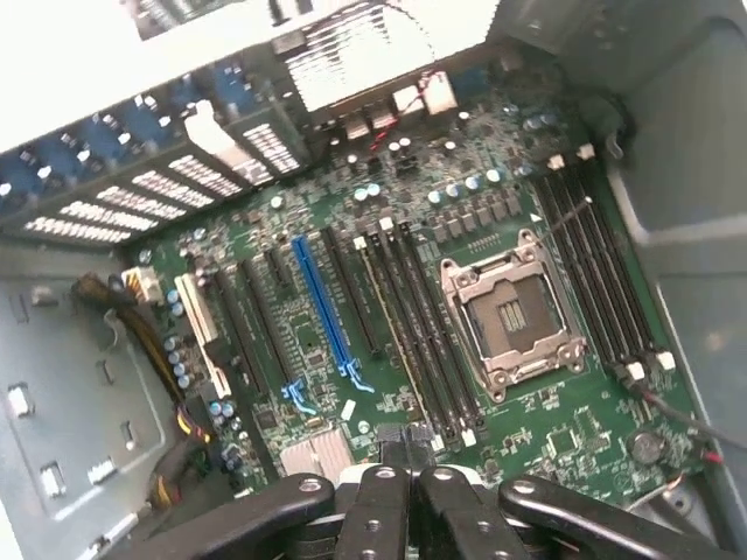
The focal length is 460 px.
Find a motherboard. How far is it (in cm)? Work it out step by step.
Location: (437, 288)
Edges: (213, 423), (632, 253)
Size in the image = √((632 - 213)² + (423 - 253)²) = 452 px
Physical size ≈ 30.4 cm
Distance from the camera = focal length · physical size / size in the image = 460 · 30.4 / 452 = 30.9 cm
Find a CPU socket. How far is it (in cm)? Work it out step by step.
Location: (507, 300)
Edges: (490, 258), (537, 375)
Size in the image = √((537 - 490)² + (375 - 258)²) = 126 px
Physical size ≈ 8.3 cm
Distance from the camera = focal length · physical size / size in the image = 460 · 8.3 / 126 = 30.3 cm
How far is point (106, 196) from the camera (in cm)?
23.1
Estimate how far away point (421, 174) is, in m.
0.31
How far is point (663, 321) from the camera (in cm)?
30.1
